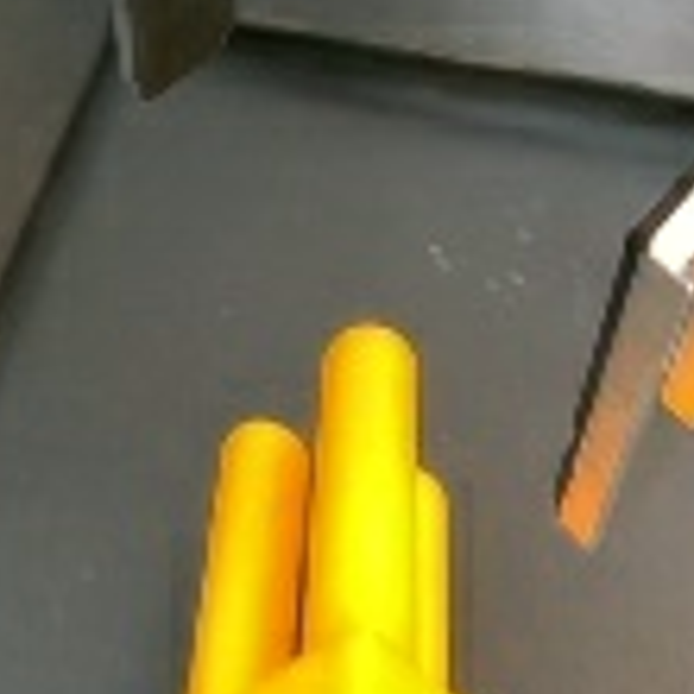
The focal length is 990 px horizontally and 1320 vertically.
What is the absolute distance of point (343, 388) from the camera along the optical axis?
185 mm

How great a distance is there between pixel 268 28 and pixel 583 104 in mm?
96

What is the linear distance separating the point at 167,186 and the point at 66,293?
39 mm

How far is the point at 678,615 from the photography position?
0.714 feet

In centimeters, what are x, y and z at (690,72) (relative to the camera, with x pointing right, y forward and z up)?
(9.7, 28.8, 5.8)

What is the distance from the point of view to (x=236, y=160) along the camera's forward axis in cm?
28.8

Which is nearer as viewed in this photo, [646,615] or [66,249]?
[646,615]

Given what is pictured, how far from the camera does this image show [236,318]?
258mm

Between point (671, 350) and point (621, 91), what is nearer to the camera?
point (671, 350)

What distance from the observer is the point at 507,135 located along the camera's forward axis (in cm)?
29.6

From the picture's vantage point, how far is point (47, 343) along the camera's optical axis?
25.2 centimetres

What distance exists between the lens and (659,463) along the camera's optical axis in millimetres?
238

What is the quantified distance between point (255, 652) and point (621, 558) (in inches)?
3.63

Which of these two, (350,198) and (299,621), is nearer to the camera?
(299,621)

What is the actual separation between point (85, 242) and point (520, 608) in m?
0.138

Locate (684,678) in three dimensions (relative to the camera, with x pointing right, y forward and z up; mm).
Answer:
(72, 210, -53)

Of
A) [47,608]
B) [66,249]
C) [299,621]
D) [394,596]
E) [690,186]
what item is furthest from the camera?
[66,249]

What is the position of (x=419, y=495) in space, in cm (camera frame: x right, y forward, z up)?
(1.5, 20.5, -2.3)

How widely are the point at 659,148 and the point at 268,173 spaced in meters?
0.114

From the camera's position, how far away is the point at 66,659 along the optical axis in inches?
8.19

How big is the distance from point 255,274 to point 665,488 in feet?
0.366

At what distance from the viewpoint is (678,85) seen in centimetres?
28.9

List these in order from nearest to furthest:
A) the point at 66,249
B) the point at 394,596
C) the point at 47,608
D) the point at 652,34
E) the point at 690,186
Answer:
the point at 690,186
the point at 394,596
the point at 47,608
the point at 66,249
the point at 652,34
